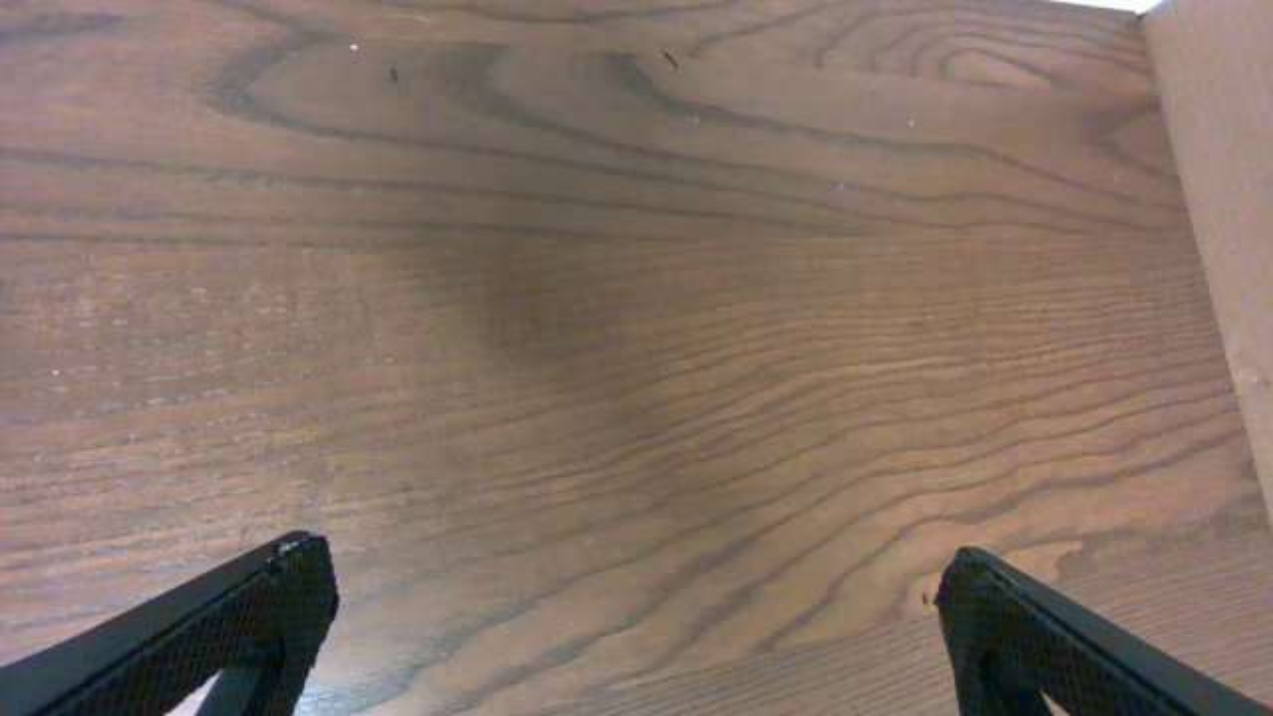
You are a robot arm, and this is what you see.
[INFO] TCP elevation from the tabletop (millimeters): 177
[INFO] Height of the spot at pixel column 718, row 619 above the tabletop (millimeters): 0
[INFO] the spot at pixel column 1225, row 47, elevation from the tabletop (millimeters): 39
